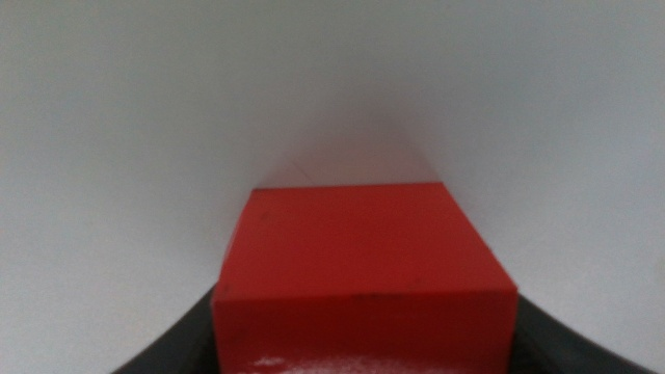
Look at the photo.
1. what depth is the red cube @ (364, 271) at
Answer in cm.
approximately 8.3 cm
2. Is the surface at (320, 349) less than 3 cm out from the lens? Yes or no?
no
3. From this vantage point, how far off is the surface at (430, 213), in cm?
approximately 10.6 cm
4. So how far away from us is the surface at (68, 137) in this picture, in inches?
approximately 4.3 in
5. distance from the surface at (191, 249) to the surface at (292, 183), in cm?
approximately 3.1 cm
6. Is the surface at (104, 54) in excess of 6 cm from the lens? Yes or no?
yes
